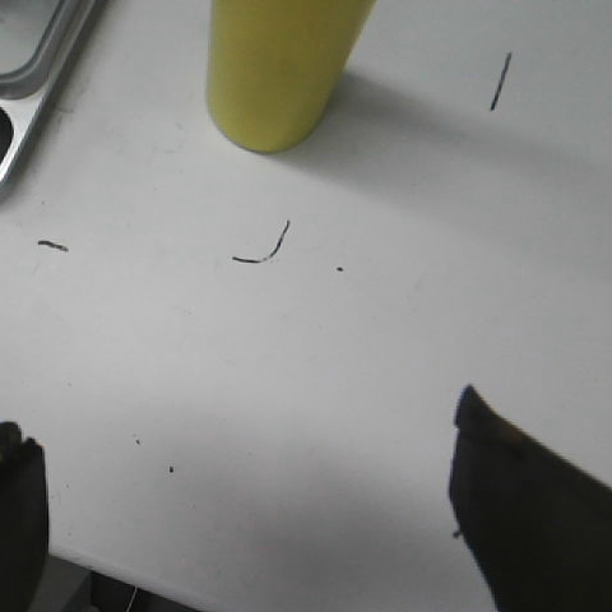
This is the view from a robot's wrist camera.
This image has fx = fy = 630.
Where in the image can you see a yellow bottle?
(x=282, y=64)
